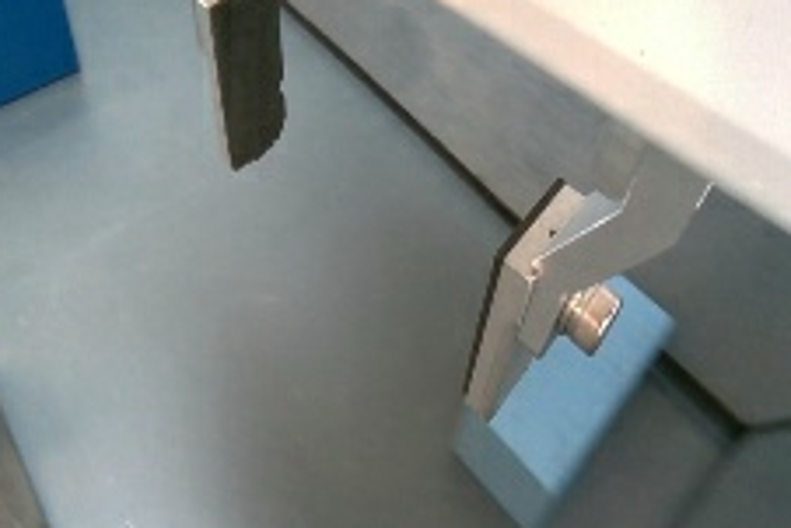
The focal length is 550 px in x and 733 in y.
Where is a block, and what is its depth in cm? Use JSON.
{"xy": [530, 456], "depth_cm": 20.2}
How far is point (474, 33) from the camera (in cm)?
31.1
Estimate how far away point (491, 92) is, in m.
0.304
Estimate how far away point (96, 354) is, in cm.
24.2
